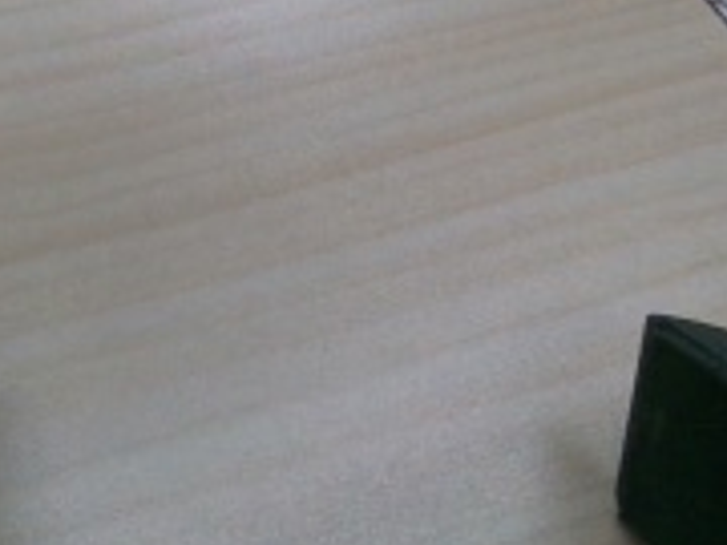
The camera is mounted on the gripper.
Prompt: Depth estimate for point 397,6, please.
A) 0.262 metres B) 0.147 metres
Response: B

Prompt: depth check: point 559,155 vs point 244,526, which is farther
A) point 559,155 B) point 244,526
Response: A

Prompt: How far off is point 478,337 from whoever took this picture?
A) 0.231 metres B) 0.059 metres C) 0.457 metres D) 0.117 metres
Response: D

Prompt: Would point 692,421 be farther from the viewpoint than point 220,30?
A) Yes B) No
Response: B

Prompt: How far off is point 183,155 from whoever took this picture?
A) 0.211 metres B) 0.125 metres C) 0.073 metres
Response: B

